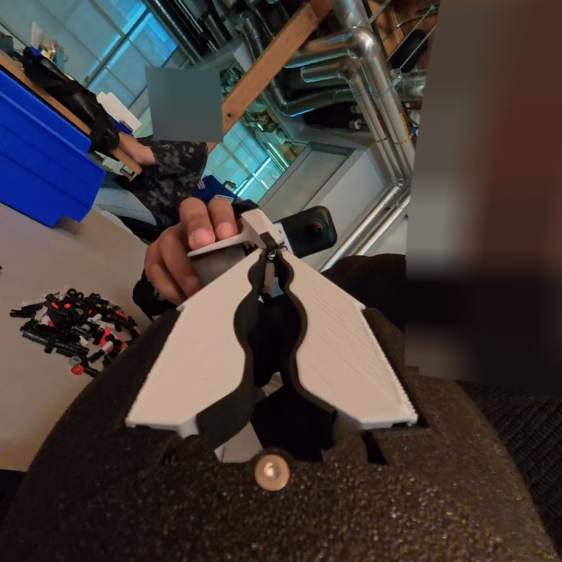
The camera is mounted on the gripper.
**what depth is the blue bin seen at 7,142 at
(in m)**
Its depth is about 0.308 metres.

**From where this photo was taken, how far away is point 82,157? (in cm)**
Roughly 34.4 centimetres.

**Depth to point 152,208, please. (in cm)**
Approximately 187.5 centimetres.

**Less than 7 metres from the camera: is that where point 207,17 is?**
yes

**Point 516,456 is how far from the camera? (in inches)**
Maybe 8.8 inches.

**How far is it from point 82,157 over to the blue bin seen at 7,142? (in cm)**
Somewhere around 6.7 centimetres.

